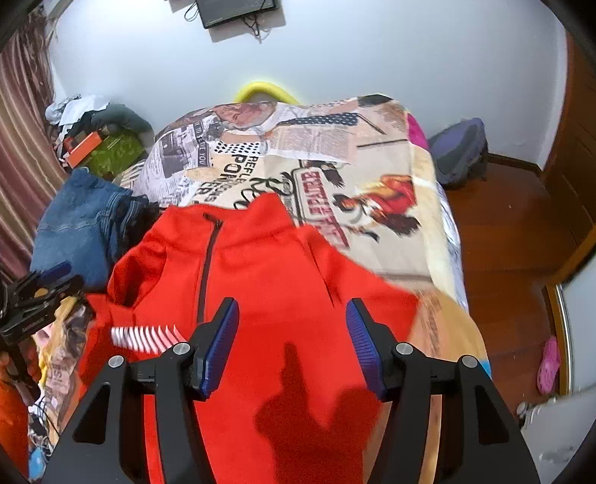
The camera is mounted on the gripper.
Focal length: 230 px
Estimate how far from the lens the newspaper-print bedsheet at (x=335, y=155) is. Use a full sentence.
The newspaper-print bedsheet at (x=335, y=155) has a depth from the camera of 49.4 centimeters.
Locate a backpack and estimate the distance from the camera (centimeters).
(x=460, y=151), 93.8 centimeters
Which is nearer to us in this shot, point (x=320, y=265) or point (x=185, y=279)? Tell me briefly.
Depth-wise, of point (x=320, y=265) and point (x=185, y=279), the nearer is point (x=320, y=265).
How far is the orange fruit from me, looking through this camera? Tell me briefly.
This photo doesn't show any orange fruit.
Depth of point (x=277, y=379) from the viewer? Tell me briefly.
The depth of point (x=277, y=379) is 17.3 centimeters.
